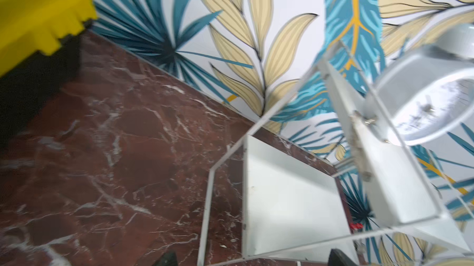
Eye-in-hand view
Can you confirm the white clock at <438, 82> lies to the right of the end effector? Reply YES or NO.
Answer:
YES
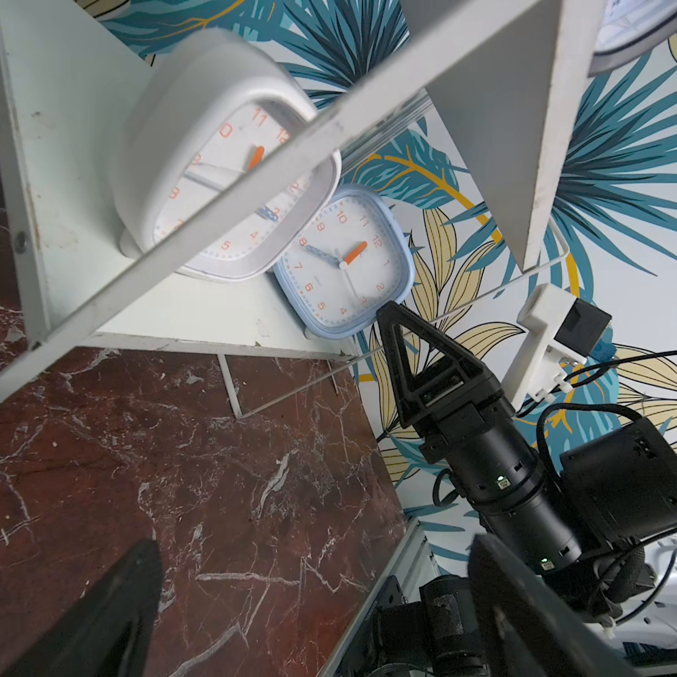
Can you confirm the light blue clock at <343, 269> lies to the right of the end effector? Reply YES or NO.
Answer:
YES
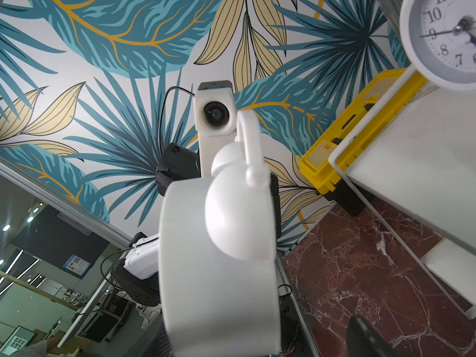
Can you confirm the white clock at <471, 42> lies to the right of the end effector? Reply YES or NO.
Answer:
YES
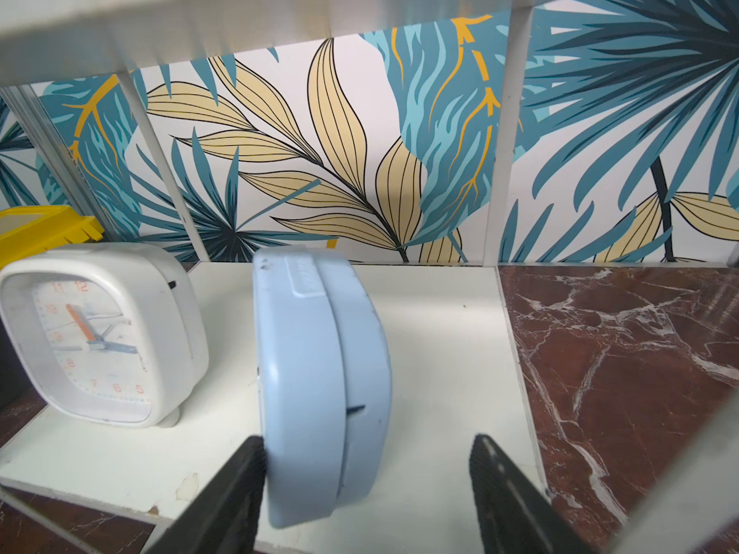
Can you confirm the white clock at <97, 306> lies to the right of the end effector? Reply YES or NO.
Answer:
NO
